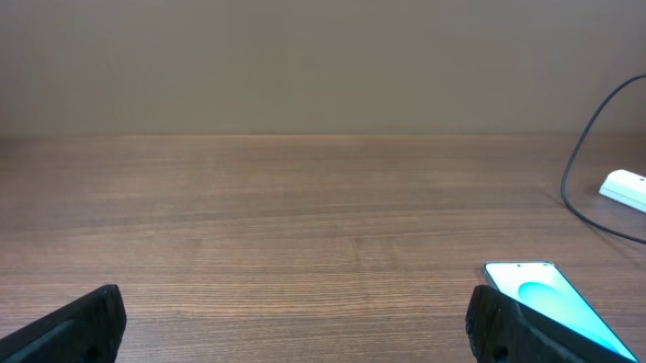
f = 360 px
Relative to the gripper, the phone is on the right.
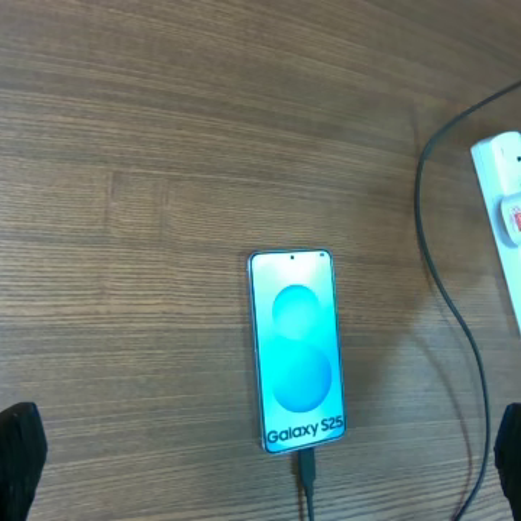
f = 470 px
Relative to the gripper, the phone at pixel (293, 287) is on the right.
